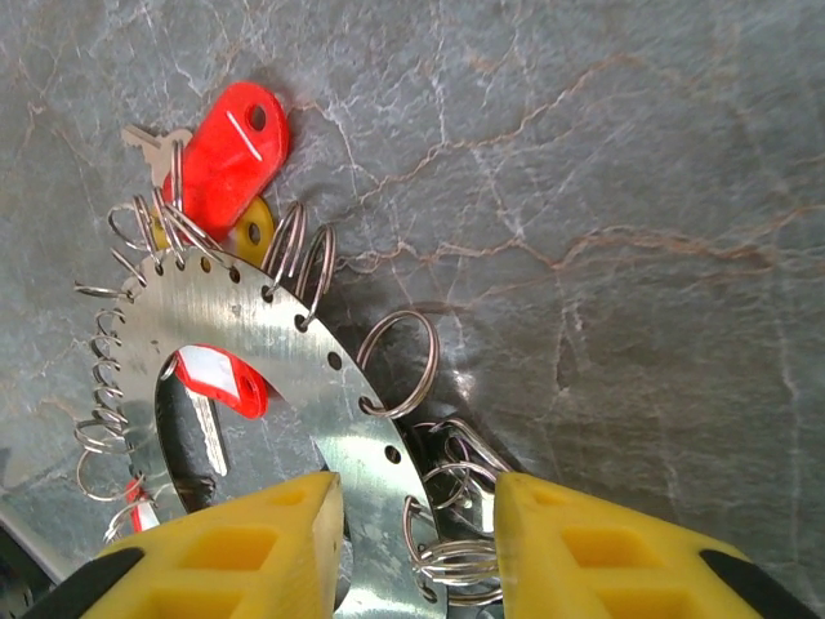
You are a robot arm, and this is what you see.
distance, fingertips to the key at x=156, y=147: 123 millimetres.
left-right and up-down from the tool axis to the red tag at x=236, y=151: Left 43 millimetres, up 53 millimetres.
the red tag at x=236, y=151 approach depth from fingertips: 54 millimetres.
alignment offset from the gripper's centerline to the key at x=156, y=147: Left 76 millimetres, up 50 millimetres.
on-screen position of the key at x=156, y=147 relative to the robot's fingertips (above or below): Above.
